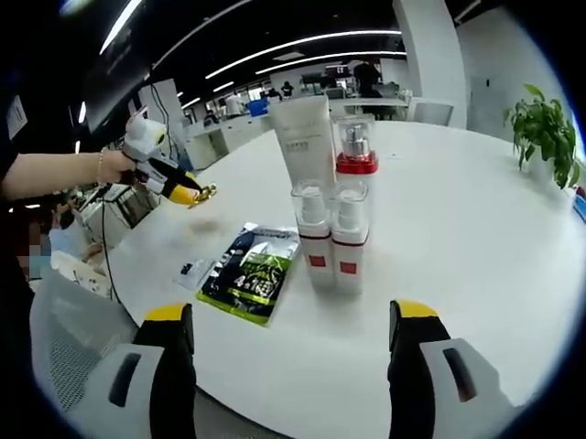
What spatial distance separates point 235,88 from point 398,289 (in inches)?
237.56

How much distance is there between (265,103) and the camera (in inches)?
96.32

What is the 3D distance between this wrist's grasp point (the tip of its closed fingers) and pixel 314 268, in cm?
6.2

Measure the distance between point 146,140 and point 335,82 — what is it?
515.7 centimetres

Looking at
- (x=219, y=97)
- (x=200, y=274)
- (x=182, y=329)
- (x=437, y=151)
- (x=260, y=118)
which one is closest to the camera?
(x=182, y=329)

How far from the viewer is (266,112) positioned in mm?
2501

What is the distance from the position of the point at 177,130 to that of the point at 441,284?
174.65 inches

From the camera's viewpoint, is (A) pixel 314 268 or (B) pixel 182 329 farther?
(A) pixel 314 268

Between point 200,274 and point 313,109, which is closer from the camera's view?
point 313,109

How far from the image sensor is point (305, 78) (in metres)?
4.262

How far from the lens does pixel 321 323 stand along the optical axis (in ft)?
0.580

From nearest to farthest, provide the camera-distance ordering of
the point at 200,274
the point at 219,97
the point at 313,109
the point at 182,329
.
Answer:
1. the point at 182,329
2. the point at 313,109
3. the point at 200,274
4. the point at 219,97

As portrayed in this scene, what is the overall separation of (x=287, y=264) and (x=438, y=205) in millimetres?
277

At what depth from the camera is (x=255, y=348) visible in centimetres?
16.6

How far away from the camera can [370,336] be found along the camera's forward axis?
151 mm

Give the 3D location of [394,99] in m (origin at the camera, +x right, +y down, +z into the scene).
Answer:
(1.621, -1.895, 2.281)

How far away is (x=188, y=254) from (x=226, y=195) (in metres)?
0.209

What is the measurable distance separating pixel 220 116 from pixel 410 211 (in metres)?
4.958

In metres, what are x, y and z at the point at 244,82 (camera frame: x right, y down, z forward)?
(-1.309, -3.943, 4.433)

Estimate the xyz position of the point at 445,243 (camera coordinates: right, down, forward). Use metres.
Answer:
(0.217, 0.033, 0.206)

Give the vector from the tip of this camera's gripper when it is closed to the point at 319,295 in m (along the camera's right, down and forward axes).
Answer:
(0.021, 0.030, 0.077)

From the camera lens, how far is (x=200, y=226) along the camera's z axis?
385 mm

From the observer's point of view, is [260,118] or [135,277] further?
[260,118]

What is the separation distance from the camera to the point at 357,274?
0.164m

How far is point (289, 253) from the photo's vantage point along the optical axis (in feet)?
0.859

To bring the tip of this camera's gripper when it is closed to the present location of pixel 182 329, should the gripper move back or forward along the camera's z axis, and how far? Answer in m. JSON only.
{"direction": "back", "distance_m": 0.056}

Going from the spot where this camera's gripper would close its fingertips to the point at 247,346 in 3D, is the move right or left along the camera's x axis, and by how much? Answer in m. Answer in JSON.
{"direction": "left", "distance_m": 0.056}
